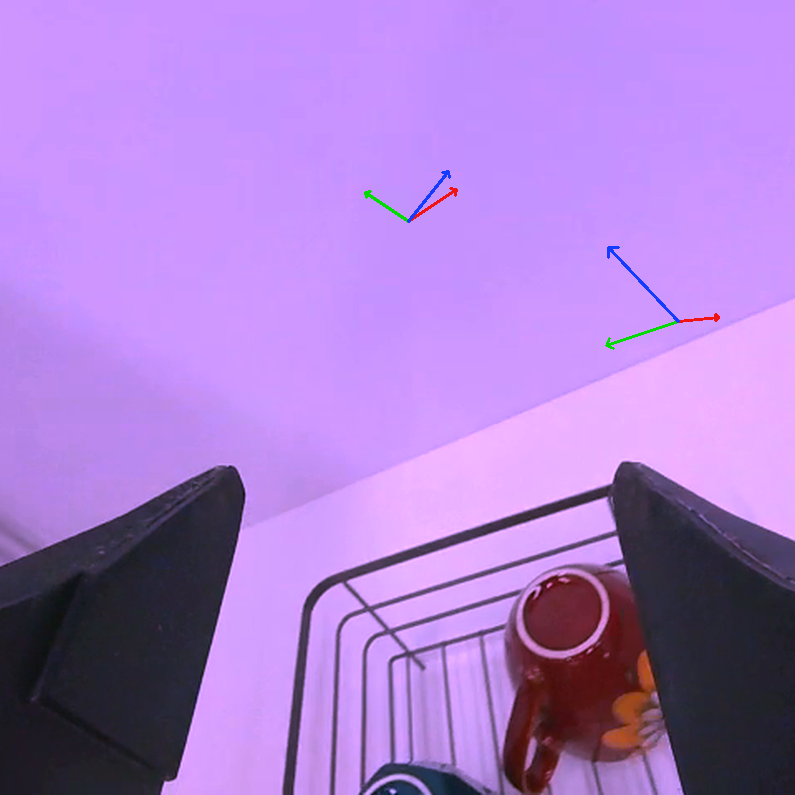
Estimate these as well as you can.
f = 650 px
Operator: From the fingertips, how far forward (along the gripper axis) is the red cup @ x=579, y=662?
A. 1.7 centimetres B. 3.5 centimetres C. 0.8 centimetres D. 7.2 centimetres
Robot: B
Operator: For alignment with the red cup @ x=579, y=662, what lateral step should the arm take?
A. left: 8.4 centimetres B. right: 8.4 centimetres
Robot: B
